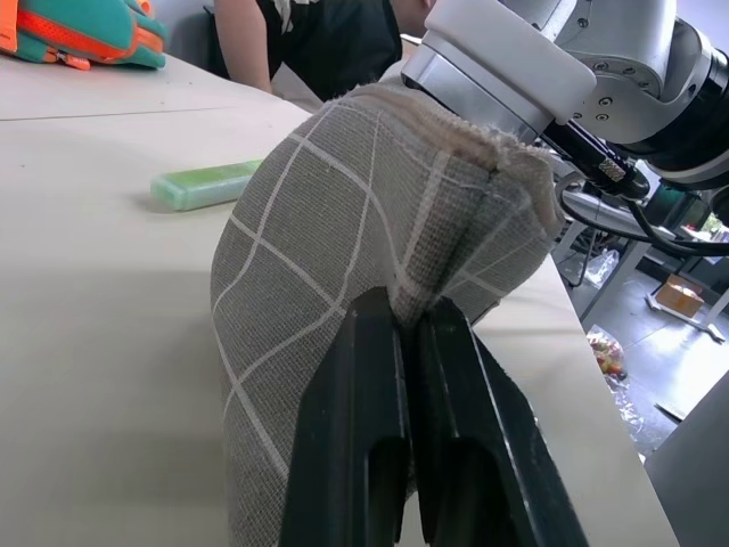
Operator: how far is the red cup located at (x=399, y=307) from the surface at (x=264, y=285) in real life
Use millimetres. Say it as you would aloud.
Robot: Not in frame
Operator: Give me the depth of the grey plaid pouch located at (x=341, y=251). Use millimetres. Say it as you would aloud.
Robot: One hundred eleven millimetres
Operator: How far is the surface at (x=427, y=161) away from the surface at (x=458, y=223) (millimetres)? Say it as you would aloud.
Robot: Twelve millimetres
Operator: Estimate the camera's range to the surface at (x=480, y=202). Use millimetres. Say it as you would aloud.
Robot: Sixty-eight millimetres
